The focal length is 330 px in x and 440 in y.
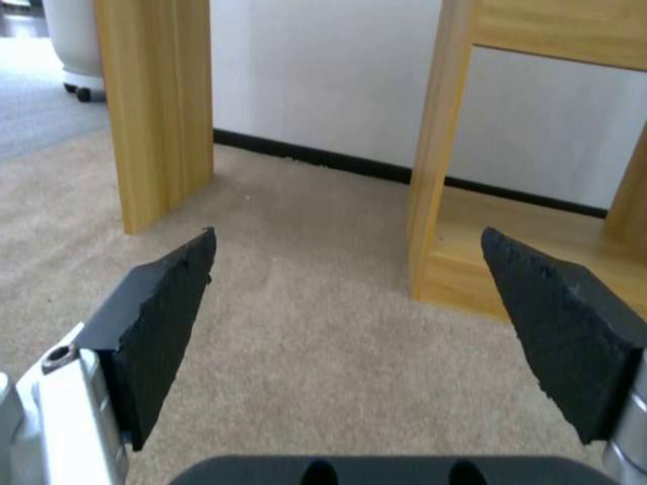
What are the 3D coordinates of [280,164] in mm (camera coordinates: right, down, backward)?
(-162, -223, -1233)

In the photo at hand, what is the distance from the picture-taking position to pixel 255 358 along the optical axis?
531 millimetres

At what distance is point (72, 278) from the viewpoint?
62.2 centimetres

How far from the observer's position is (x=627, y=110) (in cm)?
102.1

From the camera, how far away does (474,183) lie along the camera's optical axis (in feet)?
3.855

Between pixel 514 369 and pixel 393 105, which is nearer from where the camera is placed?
pixel 514 369

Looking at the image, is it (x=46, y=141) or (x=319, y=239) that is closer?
(x=319, y=239)

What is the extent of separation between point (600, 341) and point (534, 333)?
0.069 ft

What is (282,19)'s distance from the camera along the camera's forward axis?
1.153 m

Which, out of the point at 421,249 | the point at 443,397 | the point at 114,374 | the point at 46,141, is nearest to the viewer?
the point at 114,374

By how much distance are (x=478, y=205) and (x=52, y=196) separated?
1.136 metres

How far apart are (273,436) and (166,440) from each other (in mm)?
136

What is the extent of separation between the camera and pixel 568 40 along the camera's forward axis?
20.00 inches

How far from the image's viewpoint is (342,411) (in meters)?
0.476

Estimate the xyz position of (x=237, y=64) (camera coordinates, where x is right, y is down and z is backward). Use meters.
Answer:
(-0.322, -0.505, -1.226)

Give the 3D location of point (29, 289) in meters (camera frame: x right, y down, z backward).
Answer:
(-0.530, 0.063, -0.587)

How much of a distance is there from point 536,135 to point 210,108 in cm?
107.4

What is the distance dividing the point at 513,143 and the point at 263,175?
0.863 metres

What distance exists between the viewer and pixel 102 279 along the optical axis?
0.632 metres

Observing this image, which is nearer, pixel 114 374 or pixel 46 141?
pixel 114 374

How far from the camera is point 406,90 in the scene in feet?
3.763

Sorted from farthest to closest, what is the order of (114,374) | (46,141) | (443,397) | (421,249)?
(46,141), (421,249), (443,397), (114,374)

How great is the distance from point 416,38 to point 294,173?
21.29 inches
